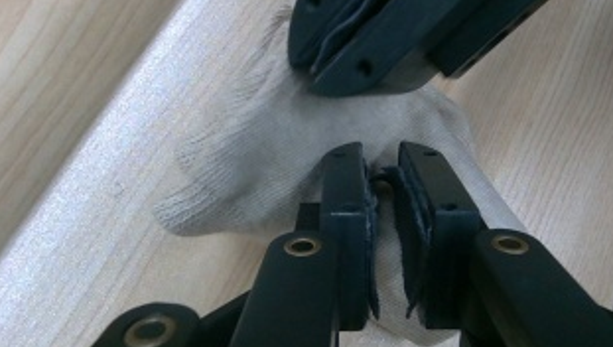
The distance from the camera to the small off-white knitted sock near (x=259, y=162) is 85 millimetres.
Comparing the spot at pixel (x=243, y=56) with the spot at pixel (x=353, y=129), the object at greater depth is the spot at pixel (x=243, y=56).
Measured from the camera, the spot at pixel (x=308, y=310) is 46 millimetres away.
Weighing the spot at pixel (x=296, y=170) against the spot at pixel (x=586, y=225) for camera distance, the nearer is the spot at pixel (x=296, y=170).
Comparing the spot at pixel (x=117, y=154) and the spot at pixel (x=237, y=188), the more distant object is the spot at pixel (x=117, y=154).
Straight-line distance, the small off-white knitted sock near (x=259, y=162) to the spot at pixel (x=296, y=170): 8 millimetres.
distance from the spot at pixel (x=308, y=310) to the spot at pixel (x=353, y=129) is roughly 51 millimetres
The segment joining the spot at pixel (x=586, y=225) and the spot at pixel (x=237, y=188) has a length of 118 millimetres.
